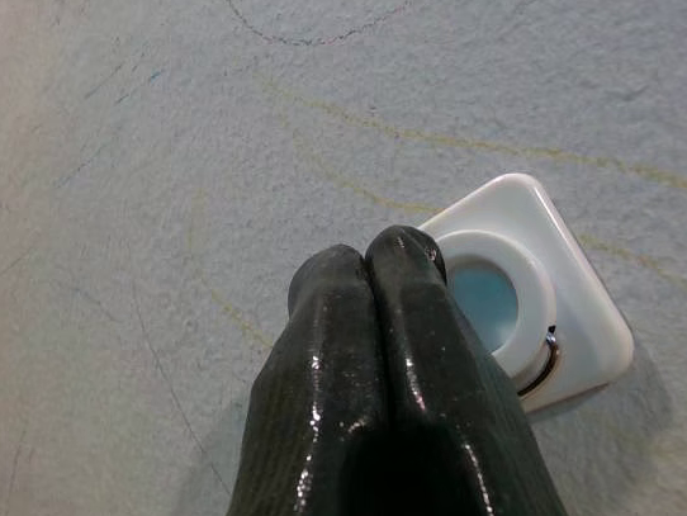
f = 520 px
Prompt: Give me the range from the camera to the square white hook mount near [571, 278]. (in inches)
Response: Maybe 3.5in.

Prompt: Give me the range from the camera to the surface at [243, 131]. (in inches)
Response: Maybe 5.7in.

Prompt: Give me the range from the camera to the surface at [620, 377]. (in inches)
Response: Maybe 3.4in.

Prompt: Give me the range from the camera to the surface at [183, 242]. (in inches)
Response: Maybe 6.2in.

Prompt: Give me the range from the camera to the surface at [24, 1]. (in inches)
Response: Maybe 9.4in.

